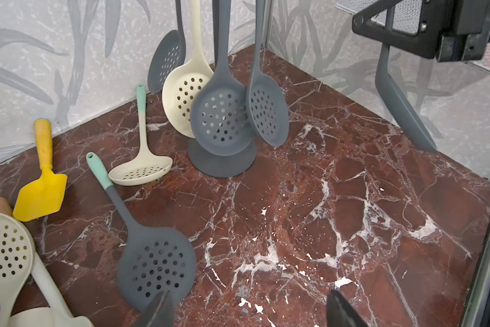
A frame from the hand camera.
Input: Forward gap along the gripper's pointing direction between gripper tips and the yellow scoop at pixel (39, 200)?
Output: 261 mm in the pointing direction.
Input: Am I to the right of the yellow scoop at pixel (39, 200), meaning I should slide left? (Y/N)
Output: Y
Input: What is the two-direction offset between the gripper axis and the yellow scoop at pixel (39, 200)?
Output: Shift 335 mm to the left and 134 mm down.
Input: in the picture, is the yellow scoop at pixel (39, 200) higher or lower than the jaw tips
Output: In the picture, the yellow scoop at pixel (39, 200) appears higher than the jaw tips.
